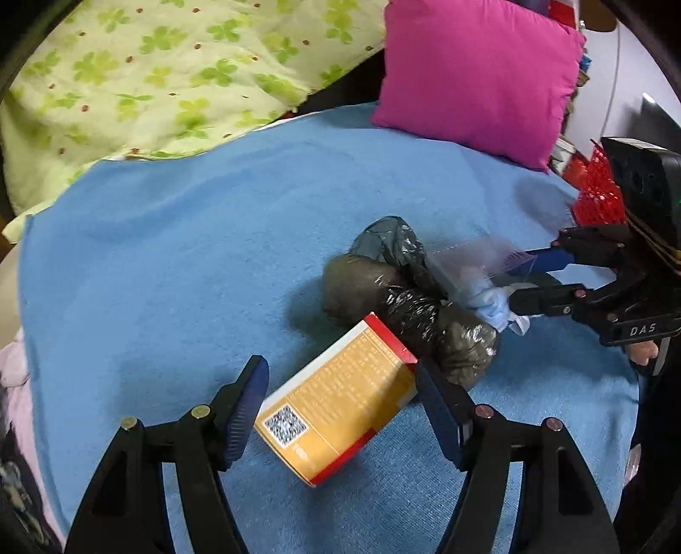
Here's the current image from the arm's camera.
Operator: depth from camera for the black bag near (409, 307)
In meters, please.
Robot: 0.134 m
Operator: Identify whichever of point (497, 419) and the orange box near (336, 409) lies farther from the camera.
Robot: The orange box near (336, 409)
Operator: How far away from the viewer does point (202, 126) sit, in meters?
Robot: 0.461 m
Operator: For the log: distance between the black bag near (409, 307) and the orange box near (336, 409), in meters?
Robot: 0.064 m
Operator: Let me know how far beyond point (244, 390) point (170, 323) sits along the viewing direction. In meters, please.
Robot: 0.094 m
